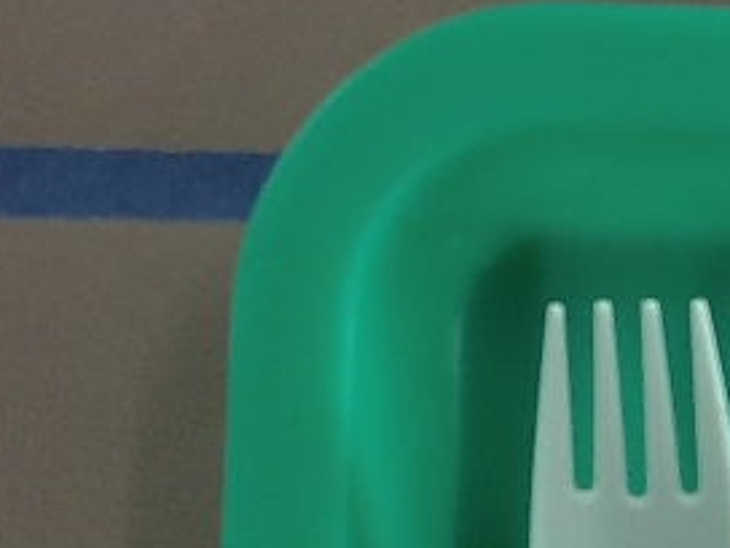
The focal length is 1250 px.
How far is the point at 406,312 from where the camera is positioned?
16.0 centimetres

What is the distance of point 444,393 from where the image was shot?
16.8 cm

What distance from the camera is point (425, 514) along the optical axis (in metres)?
0.166

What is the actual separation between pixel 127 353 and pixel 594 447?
6.8 cm

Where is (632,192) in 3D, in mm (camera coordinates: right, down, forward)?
(34, -10, 155)

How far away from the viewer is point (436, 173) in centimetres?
14.2

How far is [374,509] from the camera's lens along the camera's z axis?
15.3 centimetres

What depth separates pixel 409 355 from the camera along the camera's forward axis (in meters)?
0.163

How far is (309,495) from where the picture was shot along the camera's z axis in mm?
142

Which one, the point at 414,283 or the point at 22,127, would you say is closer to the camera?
the point at 414,283

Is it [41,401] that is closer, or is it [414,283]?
[414,283]

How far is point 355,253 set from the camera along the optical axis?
0.467ft

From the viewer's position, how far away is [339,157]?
0.142 m

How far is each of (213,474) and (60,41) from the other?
0.064 metres

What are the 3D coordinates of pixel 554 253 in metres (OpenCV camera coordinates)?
(0.026, -0.003, 0.167)

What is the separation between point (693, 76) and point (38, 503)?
10.8 centimetres

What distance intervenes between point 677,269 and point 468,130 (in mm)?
44

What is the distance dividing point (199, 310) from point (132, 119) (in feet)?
0.093

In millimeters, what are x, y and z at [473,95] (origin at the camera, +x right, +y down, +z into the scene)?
(12, -20, 140)
